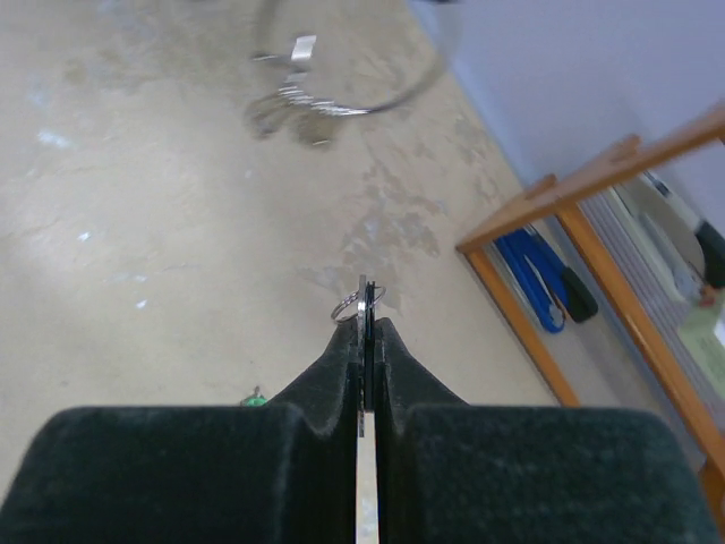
Is the point at [354, 198] less than 9 inches away from where the picture was taken? (Y/N)
N.

How far away does the point at [227, 164] sit from the point where this was shot, in inches?
Looks like 16.9 inches.

Does the point at [53, 203] lie beyond 23 inches of the camera? (Y/N)
N.

